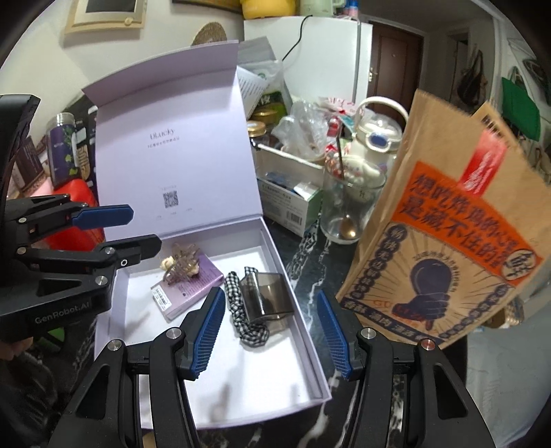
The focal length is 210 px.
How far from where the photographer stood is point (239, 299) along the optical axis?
0.225m

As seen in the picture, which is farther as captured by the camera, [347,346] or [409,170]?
[409,170]

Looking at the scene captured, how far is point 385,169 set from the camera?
28.6 centimetres

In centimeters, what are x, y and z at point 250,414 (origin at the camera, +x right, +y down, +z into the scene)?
(-2.1, 18.0, 15.6)

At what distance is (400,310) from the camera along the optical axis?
0.542ft

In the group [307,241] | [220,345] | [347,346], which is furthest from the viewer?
[307,241]

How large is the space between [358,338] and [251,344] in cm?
15.2

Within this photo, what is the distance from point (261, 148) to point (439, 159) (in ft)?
0.852

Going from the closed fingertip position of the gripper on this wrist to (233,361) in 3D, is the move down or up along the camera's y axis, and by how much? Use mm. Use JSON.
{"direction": "down", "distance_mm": 99}

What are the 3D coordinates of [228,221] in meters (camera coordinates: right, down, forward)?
(-0.054, -0.017, 0.262)

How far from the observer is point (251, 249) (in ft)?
0.987

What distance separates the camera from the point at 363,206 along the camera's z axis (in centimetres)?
26.2

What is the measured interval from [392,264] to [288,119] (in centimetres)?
26.5

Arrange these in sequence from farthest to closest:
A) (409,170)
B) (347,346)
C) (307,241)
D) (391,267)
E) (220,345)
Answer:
(307,241) > (220,345) > (391,267) > (409,170) > (347,346)

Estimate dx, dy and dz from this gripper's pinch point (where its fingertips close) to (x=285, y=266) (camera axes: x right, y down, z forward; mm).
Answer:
(18, 6, 158)

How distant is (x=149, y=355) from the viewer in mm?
60

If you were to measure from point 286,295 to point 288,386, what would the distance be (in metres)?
0.099

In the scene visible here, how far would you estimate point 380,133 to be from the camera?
0.881 ft

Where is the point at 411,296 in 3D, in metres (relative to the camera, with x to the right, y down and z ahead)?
(0.120, 0.052, 0.149)

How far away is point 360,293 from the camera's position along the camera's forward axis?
0.601 ft

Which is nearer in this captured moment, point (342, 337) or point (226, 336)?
point (342, 337)

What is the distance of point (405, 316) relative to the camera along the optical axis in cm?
16.4

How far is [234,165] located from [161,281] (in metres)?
0.177

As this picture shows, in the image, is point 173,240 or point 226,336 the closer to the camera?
point 226,336

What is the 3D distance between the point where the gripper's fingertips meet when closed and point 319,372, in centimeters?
8.8

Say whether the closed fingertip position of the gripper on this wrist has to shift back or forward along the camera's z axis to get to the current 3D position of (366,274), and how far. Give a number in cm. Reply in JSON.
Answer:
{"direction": "forward", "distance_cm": 3.6}

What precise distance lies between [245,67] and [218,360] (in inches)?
20.86
